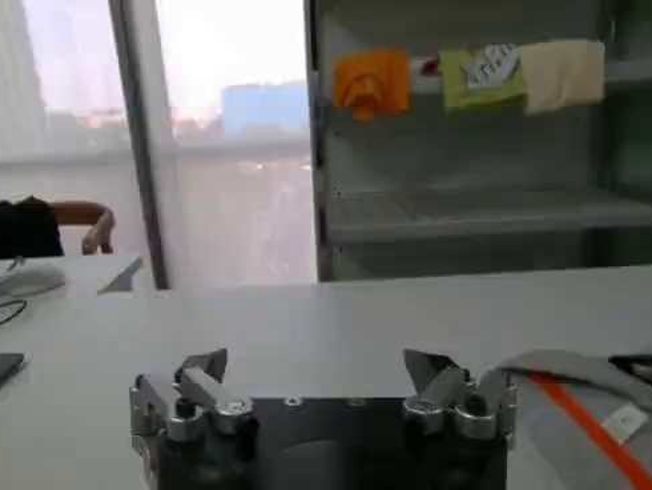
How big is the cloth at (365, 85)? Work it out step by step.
True span ≈ 17.8 cm
Edge pixels: (334, 85), (409, 85)
Apparent span = 409 − 334 = 75 px
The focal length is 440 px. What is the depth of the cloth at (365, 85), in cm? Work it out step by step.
Distance = focal length × true span ÷ apparent span = 440 × 17.8 ÷ 75 = 104.4 cm
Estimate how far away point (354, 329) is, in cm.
50.1
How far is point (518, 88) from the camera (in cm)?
103.4
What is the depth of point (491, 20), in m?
1.371
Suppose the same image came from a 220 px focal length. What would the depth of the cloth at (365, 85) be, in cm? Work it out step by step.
Distance = focal length × true span ÷ apparent span = 220 × 17.8 ÷ 75 = 52.2 cm
